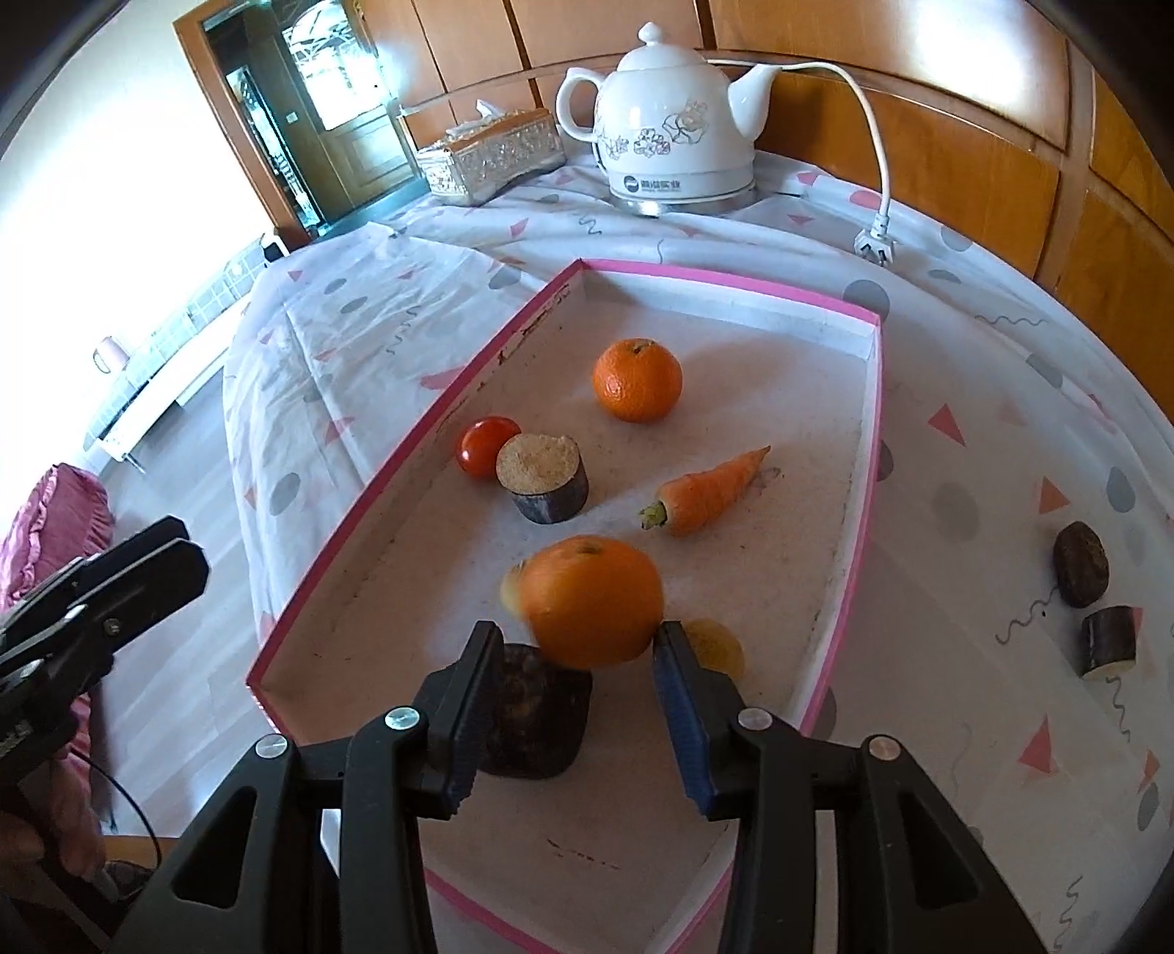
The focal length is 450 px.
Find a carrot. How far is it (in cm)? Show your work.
Pixel: (690, 501)
Endpoints: (700, 472), (717, 516)
Size in the image = √((717 − 700)² + (516 − 472)²) = 47 px
Actual size ≈ 1.8 cm
Distance = focal length × actual size ÷ size in the image = 450 × 1.8 ÷ 47 = 17.2 cm
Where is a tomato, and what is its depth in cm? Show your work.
Pixel: (486, 435)
Endpoints: (468, 473), (500, 416)
Size in the image = √((500 − 468)² + (473 − 416)²) = 65 px
Actual size ≈ 2.9 cm
Distance = focal length × actual size ÷ size in the image = 450 × 2.9 ÷ 65 = 20.1 cm
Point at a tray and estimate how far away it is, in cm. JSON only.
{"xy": [593, 859], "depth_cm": 11.8}
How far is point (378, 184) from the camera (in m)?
3.039
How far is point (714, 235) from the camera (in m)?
0.283
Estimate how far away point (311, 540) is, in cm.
22.0
